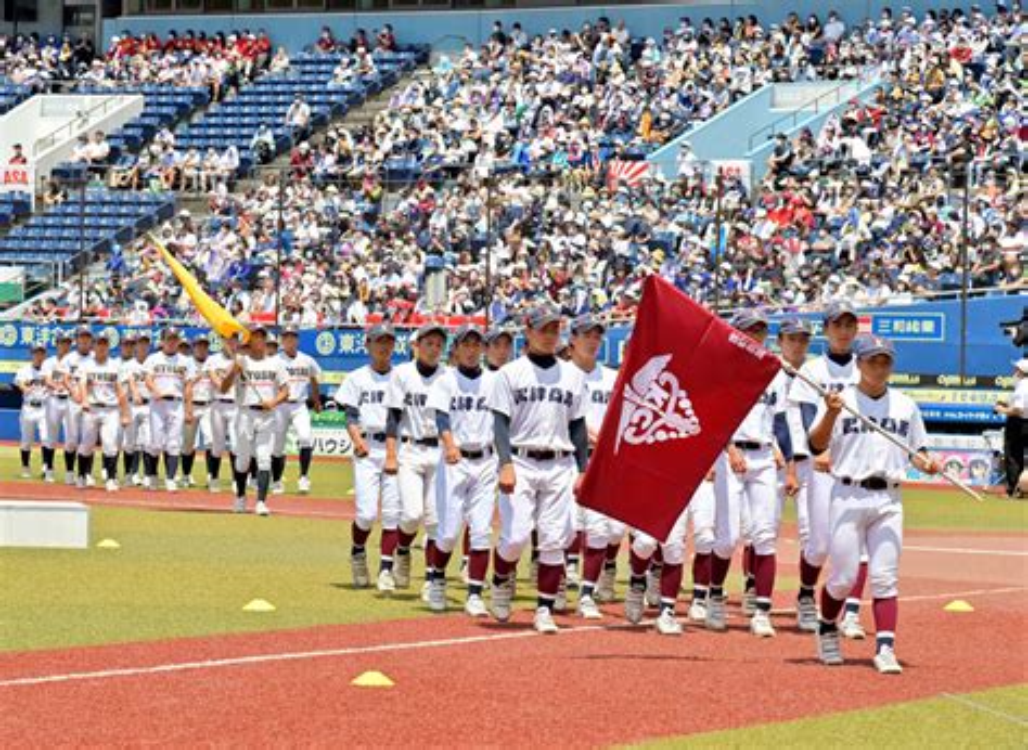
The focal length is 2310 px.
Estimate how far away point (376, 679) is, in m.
13.23
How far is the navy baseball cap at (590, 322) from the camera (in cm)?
1771.9
